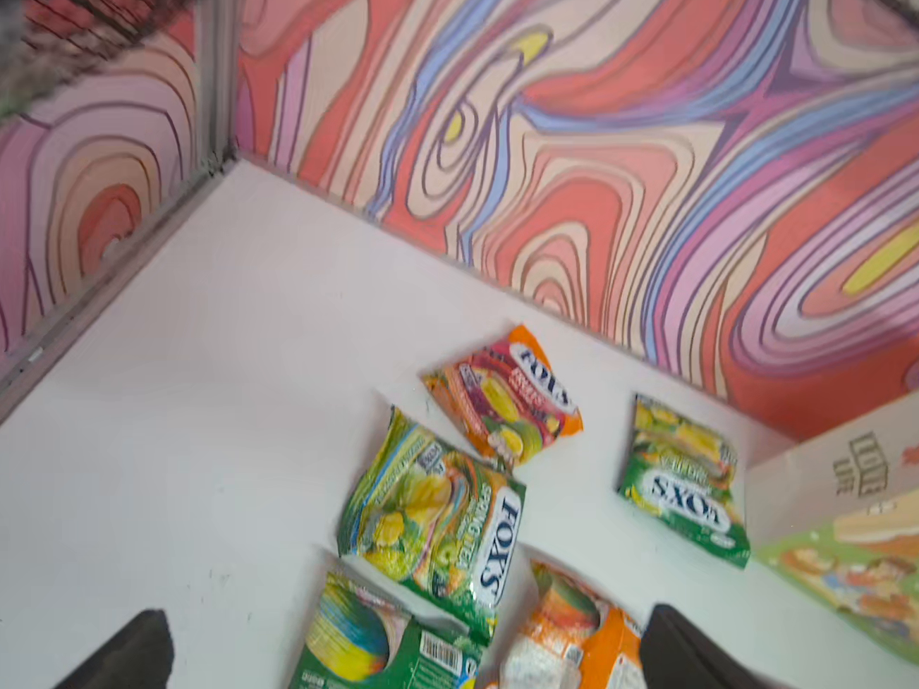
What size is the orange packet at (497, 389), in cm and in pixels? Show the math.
Actual size ≈ 12.0 cm
Opposite edges: (476, 351), (533, 455)
Size in the image = √((533 - 476)² + (455 - 351)²) = 119 px
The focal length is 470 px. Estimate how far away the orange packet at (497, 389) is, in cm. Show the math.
Depth = focal length · actual size / size in the image = 470 · 12.0 / 119 = 47.4 cm
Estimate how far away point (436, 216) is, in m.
0.615
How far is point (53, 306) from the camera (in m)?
0.457
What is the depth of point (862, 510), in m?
0.432
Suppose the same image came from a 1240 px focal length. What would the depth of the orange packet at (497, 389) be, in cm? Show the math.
Depth = focal length · actual size / size in the image = 1240 · 12.0 / 119 = 125.0 cm
